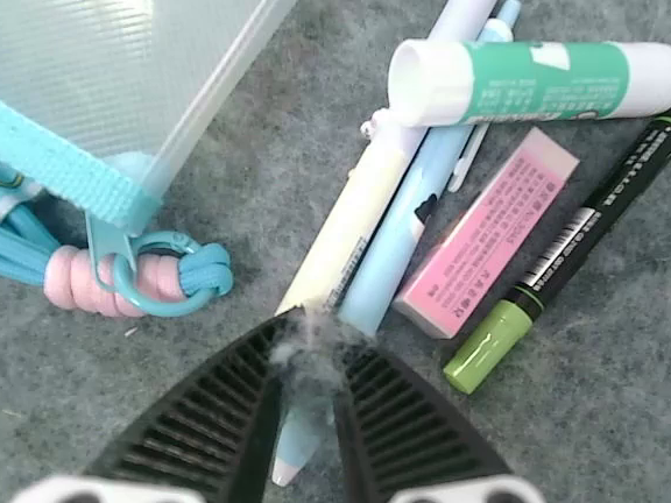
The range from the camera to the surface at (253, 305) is 13.9 cm.
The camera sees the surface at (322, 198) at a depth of 14.4 cm.
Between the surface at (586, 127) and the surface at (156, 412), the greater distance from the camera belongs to the surface at (586, 127).
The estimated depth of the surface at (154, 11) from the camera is 14.5 cm.
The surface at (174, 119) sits 14.2 cm from the camera.
